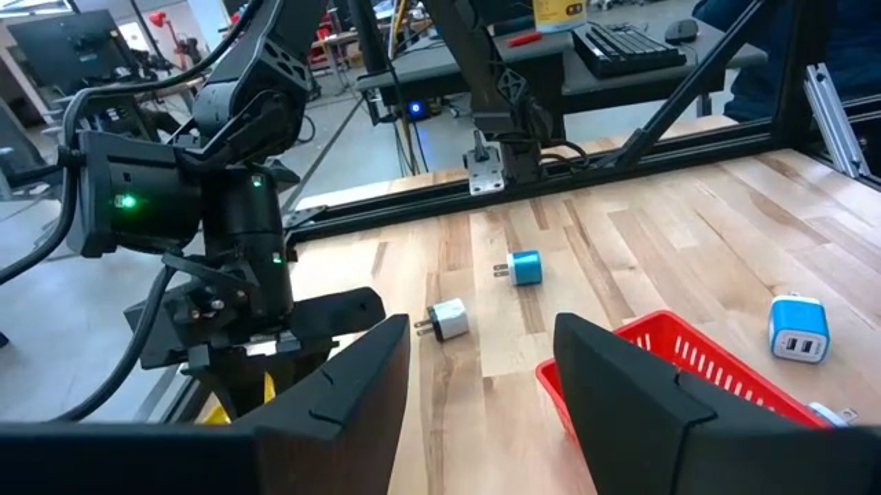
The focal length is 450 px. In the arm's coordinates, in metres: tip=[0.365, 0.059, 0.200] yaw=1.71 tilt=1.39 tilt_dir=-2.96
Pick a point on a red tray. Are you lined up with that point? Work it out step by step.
Red tray: pixel (668, 337)
Spot straight below the gripper: below the image
Error right in the image ≈ 0.113 m
Error up in the image ≈ 0.157 m
Image right, in the arm's axes = (cos(yaw), sin(yaw)) = (cos(1.71), sin(1.71)) = (-0.139, 0.990)
Image up, in the arm's axes = (-sin(yaw), cos(yaw)) = (-0.990, -0.139)
Move = error right × image right + error up × image up = 0.113 × (-0.139, 0.990) + 0.157 × (-0.990, -0.139) = (-0.171, 0.090) m
Goal = tip + move = (0.365, 0.059) + (-0.171, 0.090) = (0.194, 0.149) m
Length of the move = √((-0.171)² + 0.090²) = 0.193 m
Lined up (within 0.02 m)? 0.193 ≥ 0.02, so no
